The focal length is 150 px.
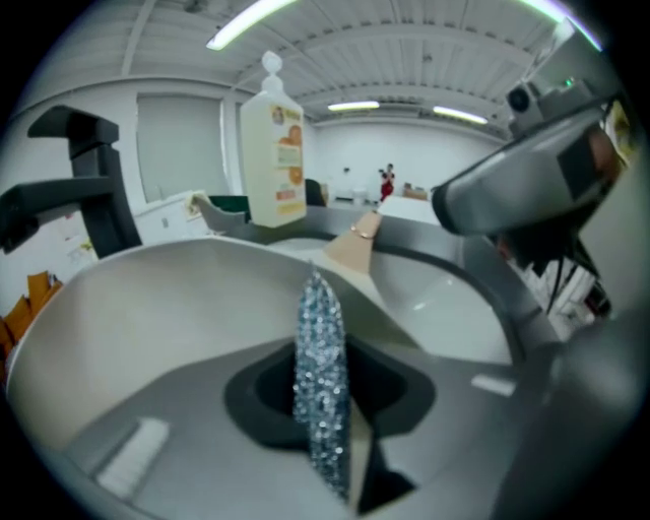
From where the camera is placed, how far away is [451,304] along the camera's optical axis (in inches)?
5.59

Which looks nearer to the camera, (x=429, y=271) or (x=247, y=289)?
(x=247, y=289)

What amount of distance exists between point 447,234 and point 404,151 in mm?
4588

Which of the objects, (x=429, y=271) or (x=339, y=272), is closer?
(x=339, y=272)

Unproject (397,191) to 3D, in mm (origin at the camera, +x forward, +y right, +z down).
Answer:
(3878, 2000, -1945)

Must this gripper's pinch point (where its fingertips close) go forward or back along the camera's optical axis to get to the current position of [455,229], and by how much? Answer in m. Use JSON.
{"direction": "back", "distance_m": 0.058}

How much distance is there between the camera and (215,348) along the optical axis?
119 millimetres

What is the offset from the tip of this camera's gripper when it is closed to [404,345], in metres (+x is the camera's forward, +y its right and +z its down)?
(0.002, 0.058, 0.020)

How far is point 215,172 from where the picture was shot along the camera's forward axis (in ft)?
7.134

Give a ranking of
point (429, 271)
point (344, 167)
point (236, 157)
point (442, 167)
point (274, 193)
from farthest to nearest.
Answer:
point (344, 167) → point (442, 167) → point (236, 157) → point (274, 193) → point (429, 271)

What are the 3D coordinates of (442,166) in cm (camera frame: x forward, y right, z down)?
(307.7, 304.4, -248.7)

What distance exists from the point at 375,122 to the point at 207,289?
5.113 meters

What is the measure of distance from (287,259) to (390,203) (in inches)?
73.23

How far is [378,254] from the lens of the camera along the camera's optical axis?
0.209m

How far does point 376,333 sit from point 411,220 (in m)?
0.274

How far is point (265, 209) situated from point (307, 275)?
16.7cm

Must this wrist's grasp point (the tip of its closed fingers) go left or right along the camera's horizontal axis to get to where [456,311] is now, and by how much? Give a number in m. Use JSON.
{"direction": "right", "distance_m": 0.134}

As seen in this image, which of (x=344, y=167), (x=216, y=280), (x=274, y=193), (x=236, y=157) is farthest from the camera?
(x=344, y=167)

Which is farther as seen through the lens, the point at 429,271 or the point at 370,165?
the point at 370,165

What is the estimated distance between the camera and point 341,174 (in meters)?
4.274

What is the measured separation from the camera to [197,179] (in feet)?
6.305

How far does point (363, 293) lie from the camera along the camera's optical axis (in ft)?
0.405

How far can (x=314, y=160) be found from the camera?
14.049 feet

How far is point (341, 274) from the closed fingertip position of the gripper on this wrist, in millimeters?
47

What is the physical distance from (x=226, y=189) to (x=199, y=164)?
70.0 cm

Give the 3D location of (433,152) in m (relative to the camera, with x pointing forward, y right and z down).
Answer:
(3.024, 2.782, -2.814)

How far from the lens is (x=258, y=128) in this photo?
17.4cm
